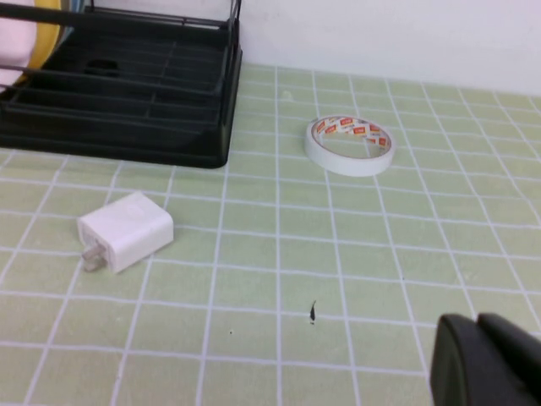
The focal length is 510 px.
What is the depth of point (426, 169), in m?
0.530
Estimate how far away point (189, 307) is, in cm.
35.8
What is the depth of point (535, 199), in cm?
51.4
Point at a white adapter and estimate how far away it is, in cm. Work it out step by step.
Location: (127, 230)
Edges: (85, 251), (168, 213)
Apparent size = √((168 − 85)² + (251 − 213)²) = 91 px
True size ≈ 6.4 cm
Distance from the camera = focal length × true size ÷ apparent size = 510 × 6.4 ÷ 91 = 35.9 cm
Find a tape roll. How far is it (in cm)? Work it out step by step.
Location: (327, 127)
Edges: (306, 135), (392, 156)
Apparent size = √((392 − 306)² + (156 − 135)²) = 89 px
True size ≈ 8.8 cm
Distance from the camera = focal length × true size ÷ apparent size = 510 × 8.8 ÷ 89 = 50.4 cm
